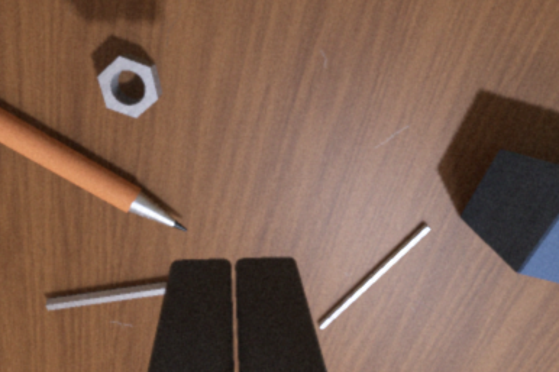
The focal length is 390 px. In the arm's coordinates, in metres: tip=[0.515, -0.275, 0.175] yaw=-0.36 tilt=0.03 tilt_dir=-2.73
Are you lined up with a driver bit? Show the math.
Driver bit: pixel (374, 275)
Spot straight below the gripper: (234, 147)
Offset right in the image ≈ 0.064 m
Offset up in the image ≈ -0.064 m
Image right, in the arm's axes = (cos(yaw), sin(yaw)) = (cos(-0.36), sin(-0.36)) = (0.936, -0.352)
Image up, in the arm's axes = (-sin(yaw), cos(yaw)) = (0.352, 0.936)
Move = offset right * image right + offset up * image up = 0.064 * (0.936, -0.352) + (-0.064) * (0.352, 0.936) = (0.037, -0.082) m
Target = tip + move = (0.515, -0.275) + (0.037, -0.082) = (0.552, -0.357) m
Length of the move = sqrt(0.037^2 + (-0.082)^2) = 0.090 m
Lined up (within 0.02 m)? 0.090 >= 0.02, so no
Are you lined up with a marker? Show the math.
Marker: pixel (10, 130)
Spot straight below the gripper: (234, 147)
Offset right in the image ≈ -0.084 m
Offset up in the image ≈ 0.012 m
Image right, in the arm's axes = (cos(yaw), sin(yaw)) = (cos(-0.36), sin(-0.36)) = (0.936, -0.352)
Image up, in the arm's axes = (-sin(yaw), cos(yaw)) = (0.352, 0.936)
Move = offset right * image right + offset up * image up = -0.084 * (0.936, -0.352) + 0.012 * (0.352, 0.936) = (-0.074, 0.041) m
Target = tip + move = (0.515, -0.275) + (-0.074, 0.041) = (0.441, -0.234) m
Length of the move = sqrt((-0.074)^2 + 0.041^2) = 0.085 m
Lined up (within 0.02 m)? 0.085 >= 0.02, so no
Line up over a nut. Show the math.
Nut: pixel (116, 93)
Spot straight below the gripper: (234, 147)
Offset right in the image ≈ -0.043 m
Offset up in the image ≈ 0.024 m
Image right, in the arm's axes = (cos(yaw), sin(yaw)) = (cos(-0.36), sin(-0.36)) = (0.936, -0.352)
Image up, in the arm's axes = (-sin(yaw), cos(yaw)) = (0.352, 0.936)
Move = offset right * image right + offset up * image up = -0.043 * (0.936, -0.352) + 0.024 * (0.352, 0.936) = (-0.032, 0.038) m
Target = tip + move = (0.515, -0.275) + (-0.032, 0.038) = (0.483, -0.237) m
Length of the move = sqrt((-0.032)^2 + 0.038^2) = 0.050 m
Lined up already (within 0.02 m)? 0.050 >= 0.02, so no
